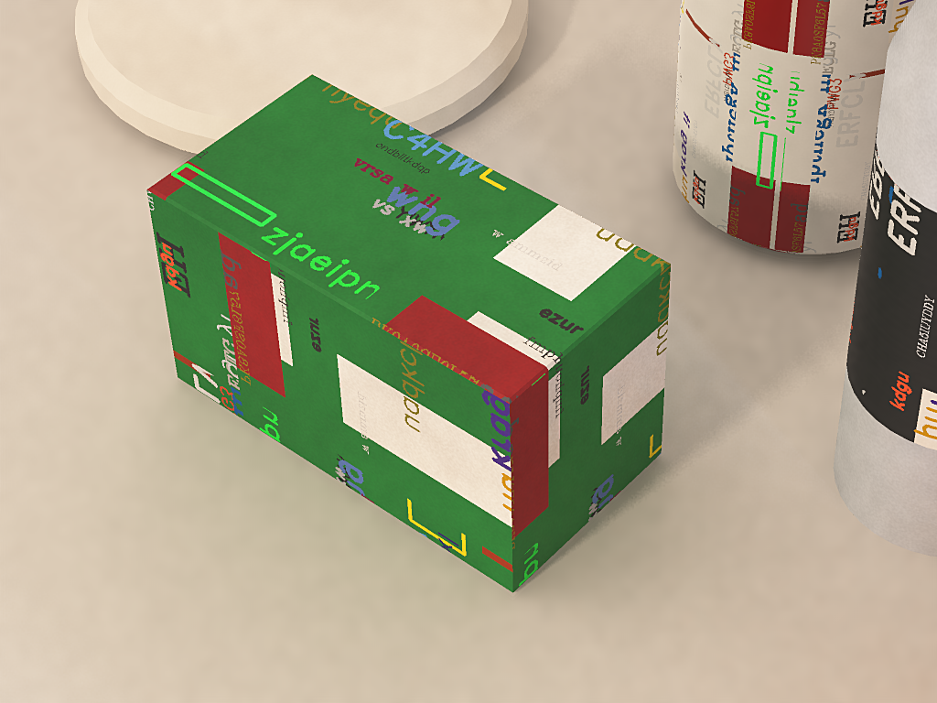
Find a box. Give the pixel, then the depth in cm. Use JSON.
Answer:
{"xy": [415, 325], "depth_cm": 55.5}

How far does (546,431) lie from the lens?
1.832 feet

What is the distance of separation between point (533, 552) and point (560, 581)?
12 mm

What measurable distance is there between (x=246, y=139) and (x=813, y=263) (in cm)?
18.0

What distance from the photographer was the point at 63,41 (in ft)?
2.505

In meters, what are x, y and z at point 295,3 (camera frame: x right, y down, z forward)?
(-0.058, -0.116, 0.746)

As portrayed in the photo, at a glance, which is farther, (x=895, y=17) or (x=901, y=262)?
(x=895, y=17)

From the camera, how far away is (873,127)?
2.092ft

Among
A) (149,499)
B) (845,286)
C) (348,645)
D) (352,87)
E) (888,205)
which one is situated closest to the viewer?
(888,205)

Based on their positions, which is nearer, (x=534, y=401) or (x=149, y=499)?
(x=534, y=401)

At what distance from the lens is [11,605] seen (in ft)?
1.930

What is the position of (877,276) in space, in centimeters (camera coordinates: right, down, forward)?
(10.0, -1.8, 54.7)

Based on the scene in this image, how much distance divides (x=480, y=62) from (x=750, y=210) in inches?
4.37

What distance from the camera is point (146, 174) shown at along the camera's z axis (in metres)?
0.712

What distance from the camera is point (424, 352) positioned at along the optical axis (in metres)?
0.549

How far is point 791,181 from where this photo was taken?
0.651 metres

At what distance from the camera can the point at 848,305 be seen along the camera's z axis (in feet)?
2.170

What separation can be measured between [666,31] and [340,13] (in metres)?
0.111
